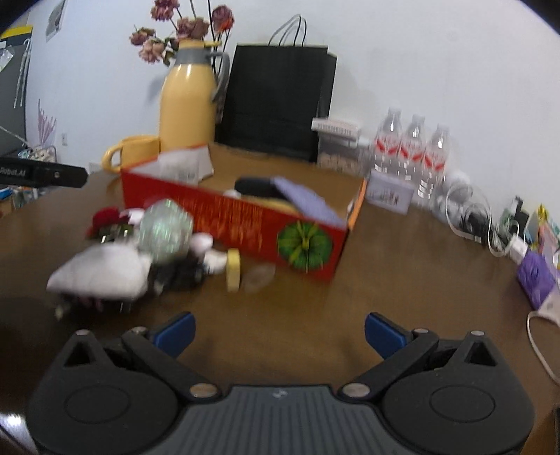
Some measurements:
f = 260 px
What's the distance to the spot at 263,196 from the camera position? Answer: about 30.3 cm
What's the camera depth reading for the spot at 235,261? Answer: about 23.5 cm
How far off is the spot at 162,47 from whoever took this picture? Answer: about 46.7 cm
how far away is the spot at 84,308 from the camera in this shot Answer: about 18.9 cm
How do the spot at 226,216 and the spot at 433,53 compare, which is closer to the camera? Answer: the spot at 226,216
Let me know the depth of the spot at 431,94. Answer: about 47.4 cm
I'd like to know the distance between the spot at 226,216 and the spot at 162,47. Answer: about 58.6 cm
